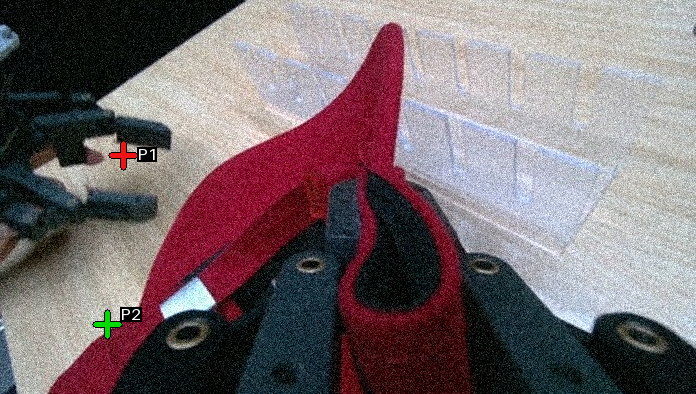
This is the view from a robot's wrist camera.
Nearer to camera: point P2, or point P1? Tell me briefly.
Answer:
Point P2 is nearer.
